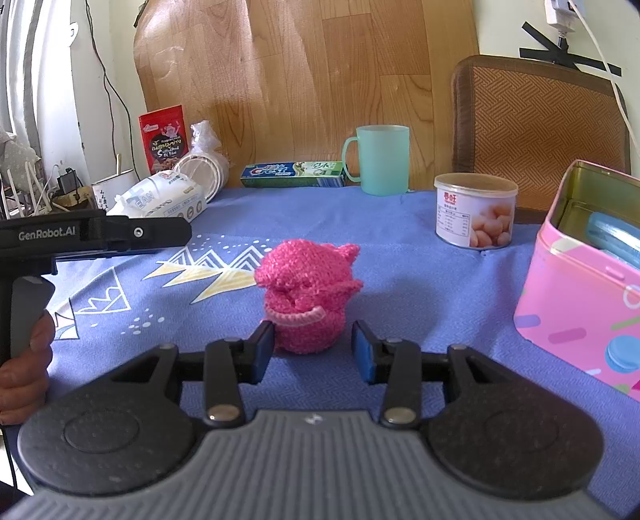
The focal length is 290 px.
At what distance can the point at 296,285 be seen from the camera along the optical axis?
0.425 feet

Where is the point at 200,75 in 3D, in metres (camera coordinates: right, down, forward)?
(-0.245, -0.402, 0.540)

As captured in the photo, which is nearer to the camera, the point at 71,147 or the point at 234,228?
the point at 234,228

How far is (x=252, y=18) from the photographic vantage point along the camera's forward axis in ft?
1.447

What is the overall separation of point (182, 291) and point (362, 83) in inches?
17.30

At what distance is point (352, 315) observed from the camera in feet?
0.613

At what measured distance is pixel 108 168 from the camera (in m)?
0.689

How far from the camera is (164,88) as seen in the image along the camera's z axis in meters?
0.578

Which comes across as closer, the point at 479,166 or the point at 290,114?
the point at 479,166

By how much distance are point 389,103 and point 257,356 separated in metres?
0.487

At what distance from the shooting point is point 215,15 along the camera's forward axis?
452 mm

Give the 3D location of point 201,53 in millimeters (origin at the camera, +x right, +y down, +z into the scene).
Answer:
(-239, -445, 509)

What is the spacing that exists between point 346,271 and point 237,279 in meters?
0.129

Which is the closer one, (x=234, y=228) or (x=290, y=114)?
(x=234, y=228)

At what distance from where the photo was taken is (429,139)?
45.4cm

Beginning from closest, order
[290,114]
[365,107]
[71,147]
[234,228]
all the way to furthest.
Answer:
[234,228]
[365,107]
[290,114]
[71,147]

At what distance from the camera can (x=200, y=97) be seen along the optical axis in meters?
0.570

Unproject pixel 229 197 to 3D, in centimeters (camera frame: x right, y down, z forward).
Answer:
(-13.9, -10.1, 49.1)

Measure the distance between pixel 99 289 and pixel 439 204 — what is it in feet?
1.140

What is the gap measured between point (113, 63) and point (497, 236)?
0.979m

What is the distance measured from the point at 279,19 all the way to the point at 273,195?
354mm

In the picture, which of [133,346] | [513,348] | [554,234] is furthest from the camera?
[133,346]

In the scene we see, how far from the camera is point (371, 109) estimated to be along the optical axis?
468 mm
